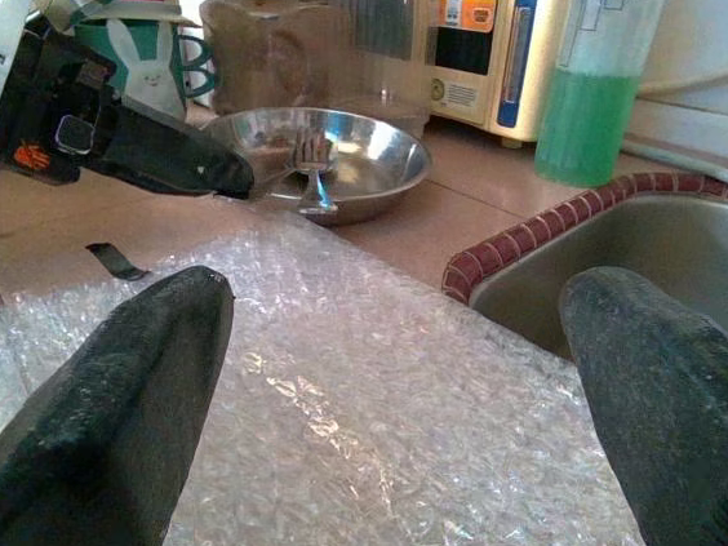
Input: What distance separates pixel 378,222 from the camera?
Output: 33.4 cm
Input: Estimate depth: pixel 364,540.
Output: 13.0 cm
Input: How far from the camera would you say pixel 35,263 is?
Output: 28.1 cm
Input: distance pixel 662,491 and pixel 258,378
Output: 13.5 cm
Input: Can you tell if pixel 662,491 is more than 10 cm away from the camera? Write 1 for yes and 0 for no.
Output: 0
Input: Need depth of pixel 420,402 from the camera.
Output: 17.1 cm
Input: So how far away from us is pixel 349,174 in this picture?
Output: 38.9 cm
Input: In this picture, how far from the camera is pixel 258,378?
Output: 18.1 cm
